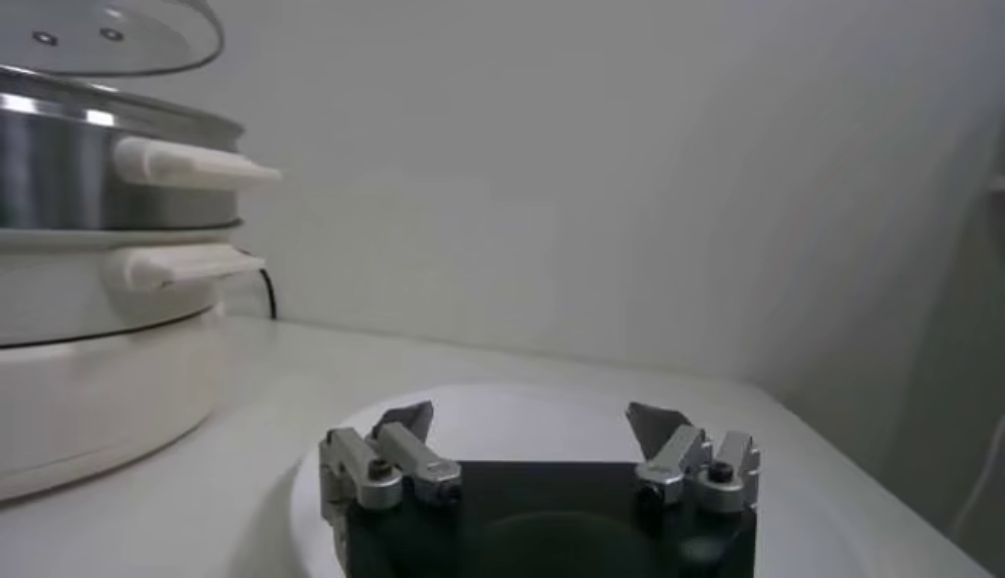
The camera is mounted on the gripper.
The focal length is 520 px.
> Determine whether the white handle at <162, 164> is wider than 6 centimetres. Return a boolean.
False
